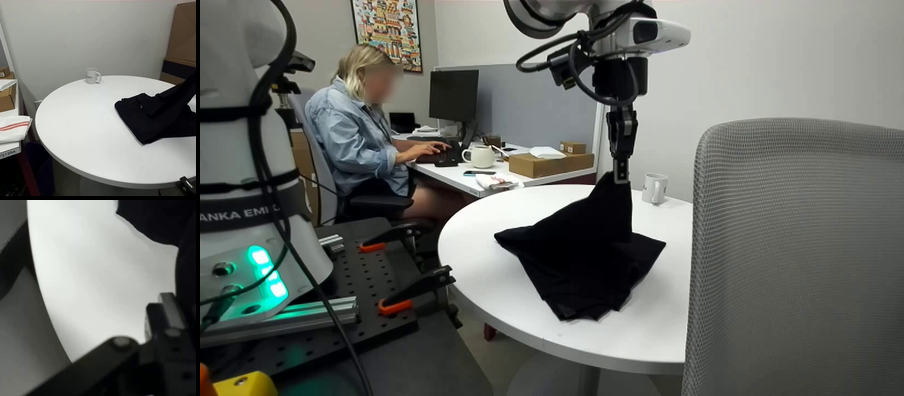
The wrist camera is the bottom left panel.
So how far away from us is pixel <133, 336> in this picture? Reply in plain English.
Answer:
It's roughly 46.8cm from the lens.
Between pixel <108, 372> and pixel <185, 378>, what's the distance? Reply in plain English.
Answer:
The distance is about 2.2cm.
How much farther from the viewer is pixel <36, 378> than pixel <185, 378>? Reply in plain English.
Answer:
38.3cm farther.
Tell me how far into the scene pixel <104, 267> sits, measured from the camera. Reply in plain English.
Answer:
About 41.9cm.
Work out how far pixel <108, 372> is from the camera's viewpoint. Reply in plain English.
Answer:
It's 10.7cm away.
Depth reading at pixel <89, 323>? Reply in plain English.
Answer:
The camera is 46.5cm from pixel <89, 323>.
I'd like the distance from the camera to pixel <15, 244>. Reply in plain English.
Answer:
It's about 47.9cm away.
How distant is pixel <89, 323> from pixel <36, 378>? Reply in plain English.
Answer:
Around 10.3cm, point to point.
